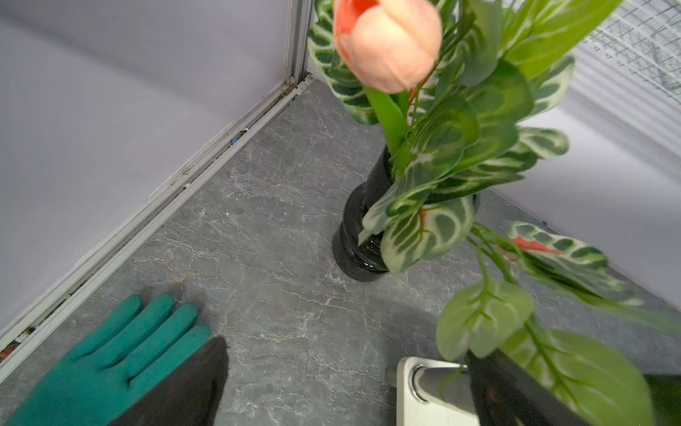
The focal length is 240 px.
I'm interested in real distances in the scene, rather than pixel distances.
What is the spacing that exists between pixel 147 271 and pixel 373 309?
0.882 feet

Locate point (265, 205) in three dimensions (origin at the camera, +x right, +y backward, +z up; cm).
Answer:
(-10.6, -34.6, 1.0)

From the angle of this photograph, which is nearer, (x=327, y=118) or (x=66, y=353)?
(x=66, y=353)

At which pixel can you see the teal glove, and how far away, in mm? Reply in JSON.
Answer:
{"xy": [102, 366], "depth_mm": 215}

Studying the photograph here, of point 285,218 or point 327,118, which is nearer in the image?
point 285,218

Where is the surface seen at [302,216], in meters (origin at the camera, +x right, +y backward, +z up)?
(-0.055, -0.354, -0.005)

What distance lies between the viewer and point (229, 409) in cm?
24.1

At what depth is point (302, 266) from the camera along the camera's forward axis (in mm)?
322

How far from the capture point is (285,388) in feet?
0.85

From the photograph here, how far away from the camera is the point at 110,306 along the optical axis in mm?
252

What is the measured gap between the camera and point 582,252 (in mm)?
136

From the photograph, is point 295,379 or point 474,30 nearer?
point 474,30

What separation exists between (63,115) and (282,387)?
31.2 cm

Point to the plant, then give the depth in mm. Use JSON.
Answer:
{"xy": [442, 147], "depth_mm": 104}

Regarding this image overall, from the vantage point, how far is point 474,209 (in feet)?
0.37

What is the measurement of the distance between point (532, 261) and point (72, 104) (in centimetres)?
36.0

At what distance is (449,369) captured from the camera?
8.32 inches

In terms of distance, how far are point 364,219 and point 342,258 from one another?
20.4cm

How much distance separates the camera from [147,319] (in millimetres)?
234
